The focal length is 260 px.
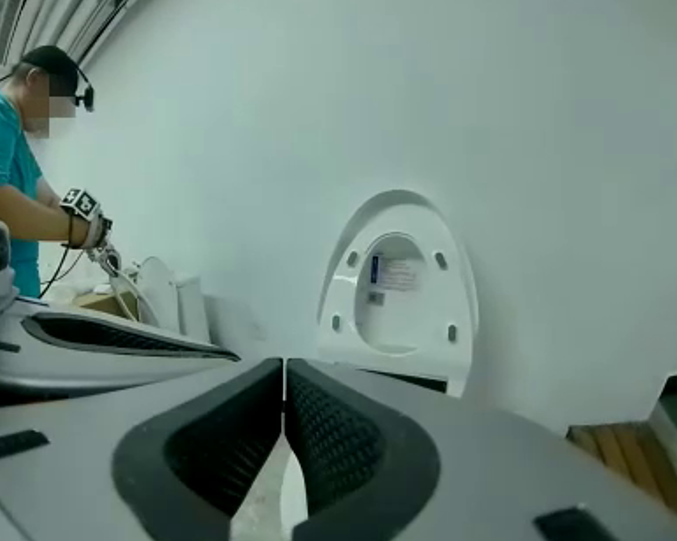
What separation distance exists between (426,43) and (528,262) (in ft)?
2.399

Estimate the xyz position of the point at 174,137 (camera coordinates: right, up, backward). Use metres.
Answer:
(-0.857, 0.698, -1.133)

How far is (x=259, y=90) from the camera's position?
0.898 metres

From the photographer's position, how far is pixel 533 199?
67.7cm

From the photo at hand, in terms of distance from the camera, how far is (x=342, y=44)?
0.743 m

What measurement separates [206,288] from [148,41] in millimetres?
1667

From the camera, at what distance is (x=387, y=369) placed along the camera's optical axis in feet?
2.501

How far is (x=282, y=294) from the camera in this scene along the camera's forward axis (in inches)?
42.55

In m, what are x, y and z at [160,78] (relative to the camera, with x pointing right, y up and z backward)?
(-1.008, 1.113, -1.087)

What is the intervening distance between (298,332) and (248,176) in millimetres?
686

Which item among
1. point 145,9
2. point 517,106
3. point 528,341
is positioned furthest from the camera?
point 145,9

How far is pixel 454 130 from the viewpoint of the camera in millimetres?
706

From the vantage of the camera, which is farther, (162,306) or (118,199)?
(118,199)

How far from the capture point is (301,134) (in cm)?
88.3

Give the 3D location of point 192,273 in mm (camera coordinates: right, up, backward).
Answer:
(-771, -29, -1288)

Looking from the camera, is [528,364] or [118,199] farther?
[118,199]

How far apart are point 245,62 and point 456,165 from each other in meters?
0.955

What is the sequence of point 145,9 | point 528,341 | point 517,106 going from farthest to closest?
point 145,9 > point 528,341 > point 517,106

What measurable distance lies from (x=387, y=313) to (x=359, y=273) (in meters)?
0.157

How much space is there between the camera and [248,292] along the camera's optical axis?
1152 millimetres

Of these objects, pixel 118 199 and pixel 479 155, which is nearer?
pixel 479 155

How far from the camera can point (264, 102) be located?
90.4 centimetres

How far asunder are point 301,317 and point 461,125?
2.883ft
